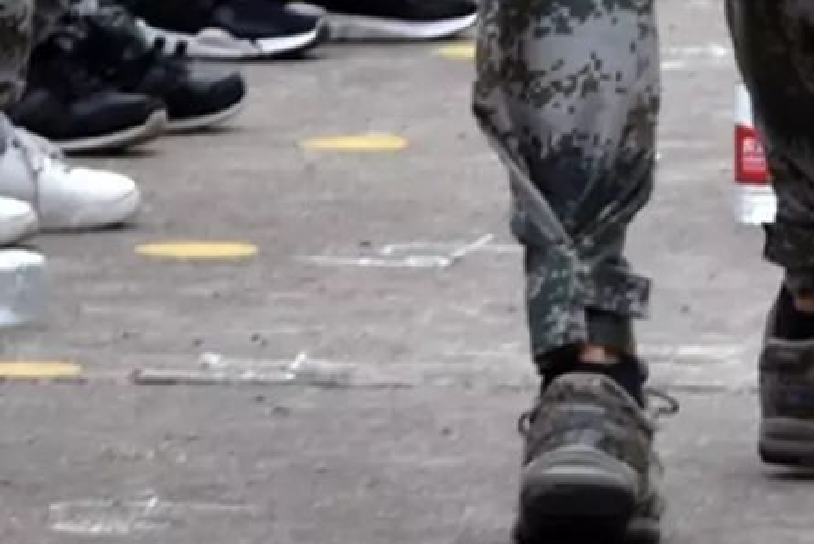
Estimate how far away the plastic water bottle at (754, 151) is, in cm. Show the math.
Edge pixels: (742, 86), (764, 233)
Actual size ≈ 12.3 cm
Apparent size = √((764 - 742)² + (233 - 86)²) = 149 px
Focal length ≈ 11570 px
Distance = focal length × actual size / apparent size = 11570 × 12.3 / 149 = 955.1 cm
